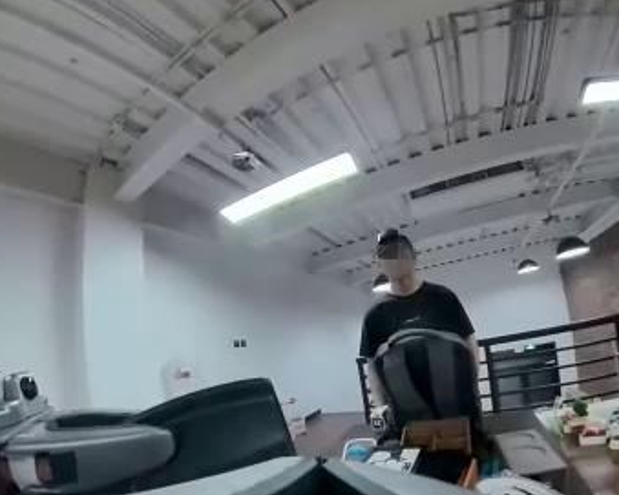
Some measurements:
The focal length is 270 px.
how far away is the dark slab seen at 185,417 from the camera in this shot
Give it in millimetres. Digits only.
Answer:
151
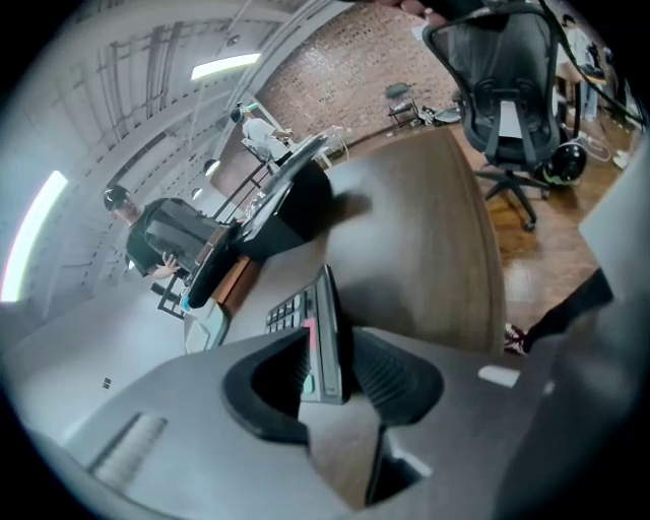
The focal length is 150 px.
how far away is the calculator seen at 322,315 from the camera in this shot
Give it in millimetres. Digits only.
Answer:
128
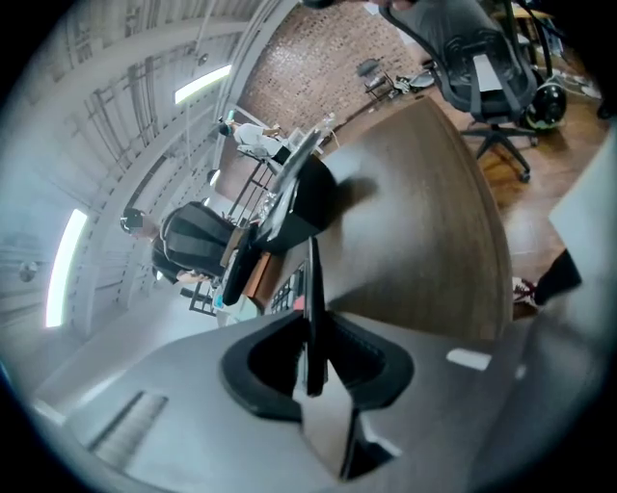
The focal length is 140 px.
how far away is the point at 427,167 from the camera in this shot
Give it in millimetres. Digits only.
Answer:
167
